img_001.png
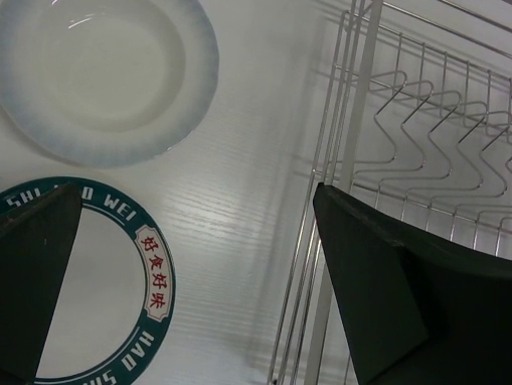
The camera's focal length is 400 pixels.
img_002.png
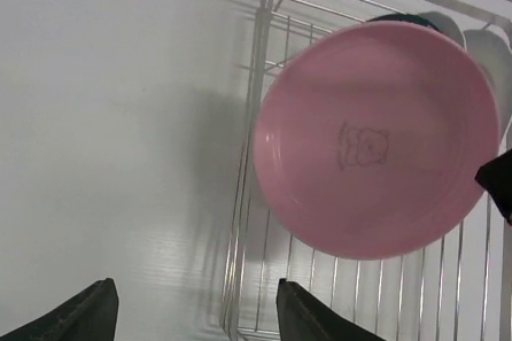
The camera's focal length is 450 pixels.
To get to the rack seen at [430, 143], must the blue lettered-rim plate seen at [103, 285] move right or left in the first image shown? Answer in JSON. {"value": "right"}
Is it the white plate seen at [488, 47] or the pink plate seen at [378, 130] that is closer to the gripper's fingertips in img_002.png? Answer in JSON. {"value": "pink plate"}
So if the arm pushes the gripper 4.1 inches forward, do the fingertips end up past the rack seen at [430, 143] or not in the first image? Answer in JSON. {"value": false}
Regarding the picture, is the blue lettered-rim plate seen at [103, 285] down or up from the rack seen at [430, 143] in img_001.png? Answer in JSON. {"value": "down"}
